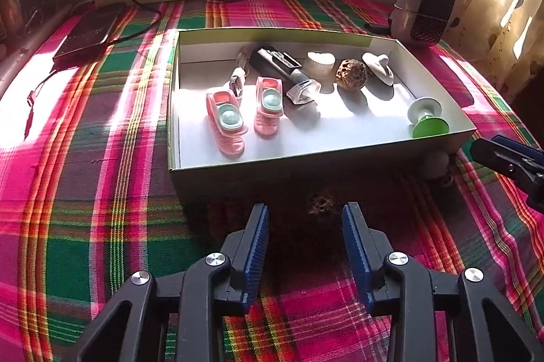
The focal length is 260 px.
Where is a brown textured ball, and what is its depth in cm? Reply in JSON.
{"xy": [352, 75], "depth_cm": 22.0}
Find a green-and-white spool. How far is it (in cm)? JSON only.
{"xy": [428, 116], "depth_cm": 20.4}
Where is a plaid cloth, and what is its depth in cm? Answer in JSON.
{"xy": [97, 237], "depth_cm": 10.3}
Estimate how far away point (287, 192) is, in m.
0.154
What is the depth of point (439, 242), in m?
0.154
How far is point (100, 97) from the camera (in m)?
0.165
